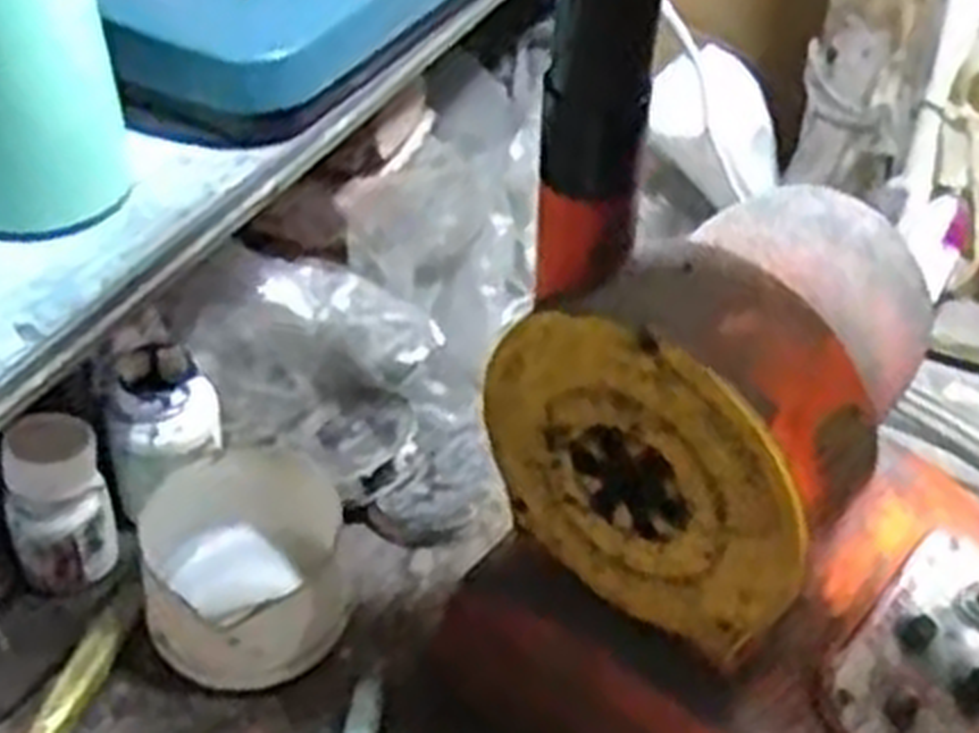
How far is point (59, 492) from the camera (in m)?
0.579
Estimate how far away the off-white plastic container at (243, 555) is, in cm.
60.7
